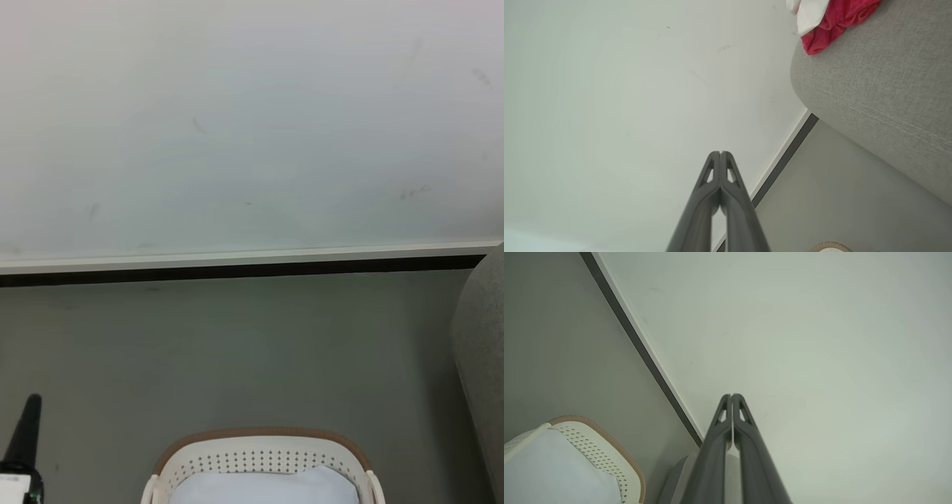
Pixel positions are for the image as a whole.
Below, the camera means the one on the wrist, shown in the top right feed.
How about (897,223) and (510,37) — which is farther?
(510,37)

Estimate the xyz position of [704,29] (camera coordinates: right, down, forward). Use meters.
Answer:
(-0.067, -0.271, 0.570)

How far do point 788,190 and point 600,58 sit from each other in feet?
2.51

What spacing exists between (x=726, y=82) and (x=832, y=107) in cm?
40.0

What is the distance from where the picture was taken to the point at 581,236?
0.79 m

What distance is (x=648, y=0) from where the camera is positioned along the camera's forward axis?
52.4 cm

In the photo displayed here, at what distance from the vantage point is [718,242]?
35.31 inches

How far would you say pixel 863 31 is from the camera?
22.9cm

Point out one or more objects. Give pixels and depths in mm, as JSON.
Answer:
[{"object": "clothing", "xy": [835, 14], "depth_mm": 232}]

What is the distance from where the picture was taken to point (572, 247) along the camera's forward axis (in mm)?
812

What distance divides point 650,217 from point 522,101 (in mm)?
612

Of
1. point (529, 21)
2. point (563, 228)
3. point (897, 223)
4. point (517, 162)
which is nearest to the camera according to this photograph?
point (897, 223)

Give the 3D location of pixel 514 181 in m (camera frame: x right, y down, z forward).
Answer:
(-0.805, 0.204, 0.652)

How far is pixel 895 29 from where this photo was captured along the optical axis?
0.19 m

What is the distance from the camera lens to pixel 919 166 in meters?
0.18

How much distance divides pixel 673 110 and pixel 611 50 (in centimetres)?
23.8

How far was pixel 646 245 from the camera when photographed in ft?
2.86

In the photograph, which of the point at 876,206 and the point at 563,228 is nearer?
the point at 876,206
